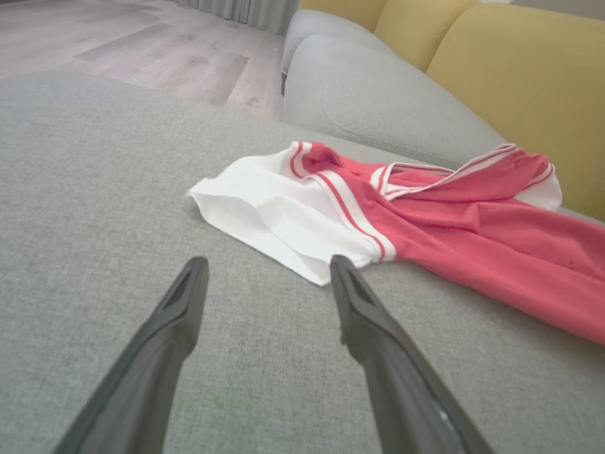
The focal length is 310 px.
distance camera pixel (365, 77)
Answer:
83.6 cm
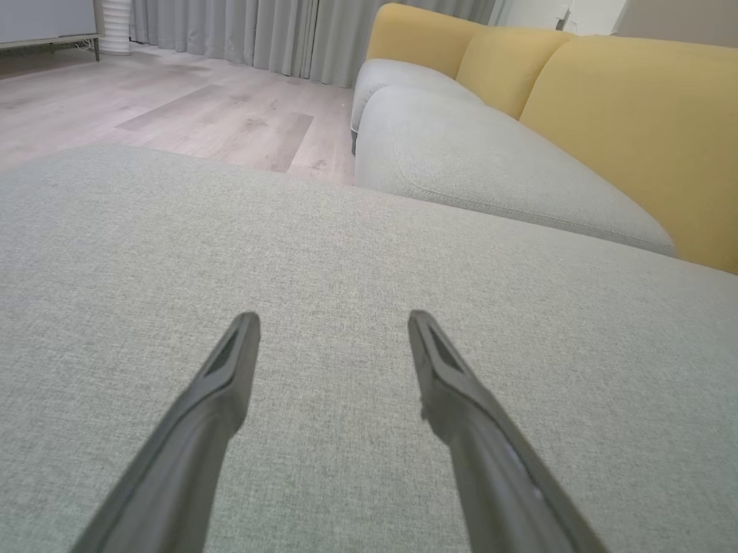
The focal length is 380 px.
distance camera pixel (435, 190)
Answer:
63.9 cm
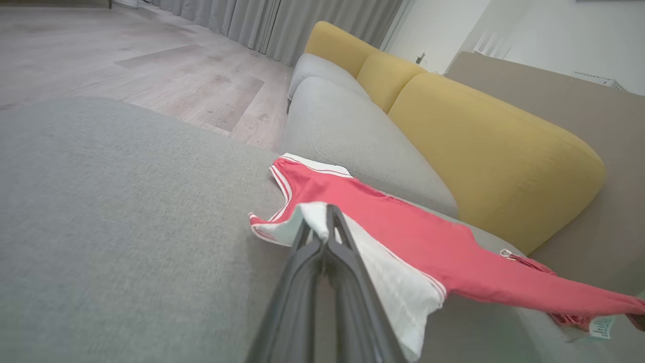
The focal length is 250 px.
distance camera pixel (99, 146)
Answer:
28.8 cm
